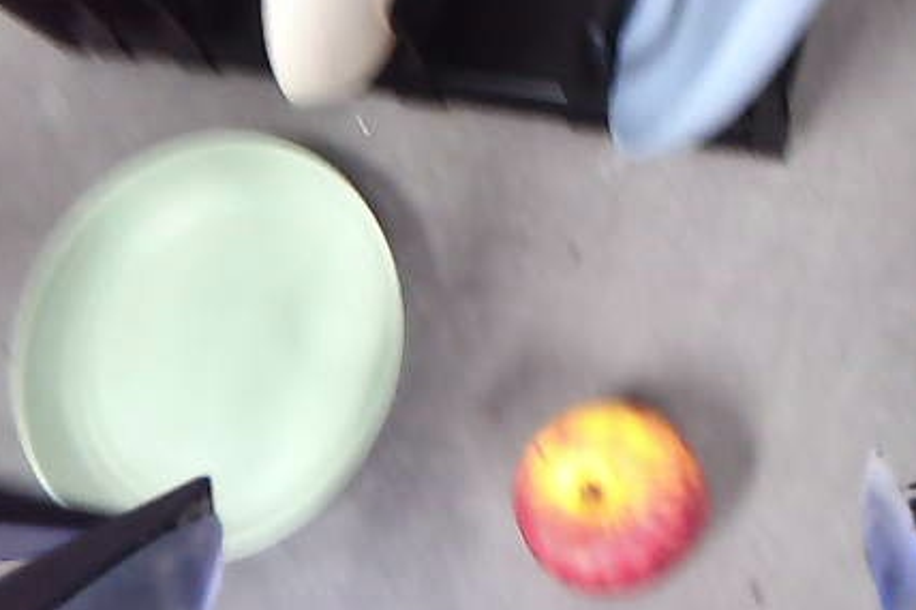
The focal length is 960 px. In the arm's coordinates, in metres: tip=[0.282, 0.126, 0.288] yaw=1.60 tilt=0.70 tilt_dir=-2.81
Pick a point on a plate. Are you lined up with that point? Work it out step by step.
Plate: at (208, 332)
Spot straight below the gripper: (707, 573)
Error right in the picture ≈ -0.236 m
Error up in the picture ≈ 0.112 m
Picture right, in the arm's axes = (cos(yaw), sin(yaw)) = (cos(1.60), sin(1.60)) = (-0.029, 1.000)
Picture up, in the arm's axes = (-sin(yaw), cos(yaw)) = (-1.000, -0.029)
Move = error right × picture right + error up × picture up = -0.236 × (-0.029, 1.000) + 0.112 × (-1.000, -0.029) = (-0.105, -0.239) m
Target = tip + move = (0.282, 0.126) + (-0.105, -0.239) = (0.177, -0.113) m
Length of the move = √((-0.105)² + (-0.239)²) = 0.261 m
Lined up (within 0.02 m)? 0.261 ≥ 0.02, so no
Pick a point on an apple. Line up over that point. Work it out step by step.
Apple: at (613, 497)
Spot straight below the gripper: (707, 573)
Error right in the picture ≈ -0.027 m
Error up in the picture ≈ 0.024 m
Picture right, in the arm's axes = (cos(yaw), sin(yaw)) = (cos(1.60), sin(1.60)) = (-0.029, 1.000)
Picture up, in the arm's axes = (-sin(yaw), cos(yaw)) = (-1.000, -0.029)
Move = error right × picture right + error up × picture up = -0.027 × (-0.029, 1.000) + 0.024 × (-1.000, -0.029) = (-0.023, -0.028) m
Target = tip + move = (0.282, 0.126) + (-0.023, -0.028) = (0.259, 0.098) m
Length of the move = √((-0.023)² + (-0.028)²) = 0.036 m
Lined up already (within 0.02 m)? 0.036 ≥ 0.02, so no
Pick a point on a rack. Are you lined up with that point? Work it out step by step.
Rack: at (493, 1)
Spot straight below the gripper: (707, 573)
Error right in the picture ≈ -0.090 m
Error up in the picture ≈ 0.264 m
Picture right, in the arm's axes = (cos(yaw), sin(yaw)) = (cos(1.60), sin(1.60)) = (-0.029, 1.000)
Picture up, in the arm's axes = (-sin(yaw), cos(yaw)) = (-1.000, -0.029)
Move = error right × picture right + error up × picture up = -0.090 × (-0.029, 1.000) + 0.264 × (-1.000, -0.029) = (-0.261, -0.098) m
Target = tip + move = (0.282, 0.126) + (-0.261, -0.098) = (0.021, 0.028) m
Length of the move = √((-0.261)² + (-0.098)²) = 0.279 m
Lined up (within 0.02 m)? 0.279 ≥ 0.02, so no
